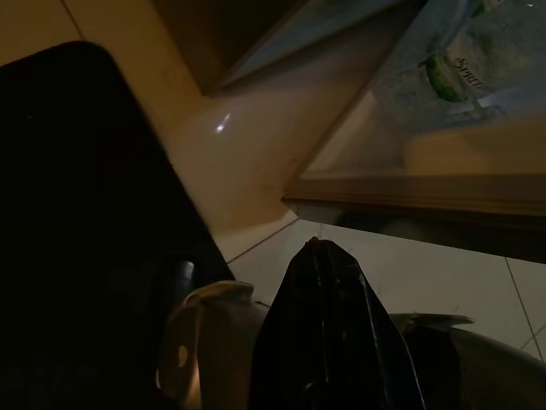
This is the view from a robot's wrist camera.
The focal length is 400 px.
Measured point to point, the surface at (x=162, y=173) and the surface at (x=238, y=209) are 4.8 inches apart.
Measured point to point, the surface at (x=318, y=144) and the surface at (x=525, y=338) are 29.8 inches apart.
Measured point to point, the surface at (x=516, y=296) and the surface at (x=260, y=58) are 32.7 inches apart.
